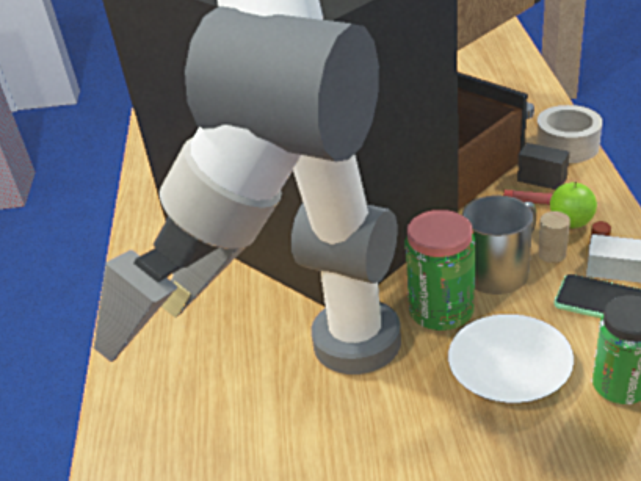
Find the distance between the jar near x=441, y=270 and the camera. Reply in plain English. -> Roughly 1000 mm from the viewpoint.
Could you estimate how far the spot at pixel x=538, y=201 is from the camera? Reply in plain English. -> 1254 mm or so.
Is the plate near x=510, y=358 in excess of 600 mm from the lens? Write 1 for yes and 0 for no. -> 1
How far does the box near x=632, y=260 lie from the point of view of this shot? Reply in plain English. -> Approximately 1079 mm.
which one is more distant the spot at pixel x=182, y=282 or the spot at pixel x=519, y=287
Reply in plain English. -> Looks like the spot at pixel x=519, y=287.
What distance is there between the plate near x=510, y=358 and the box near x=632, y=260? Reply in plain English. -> The distance is about 225 mm.
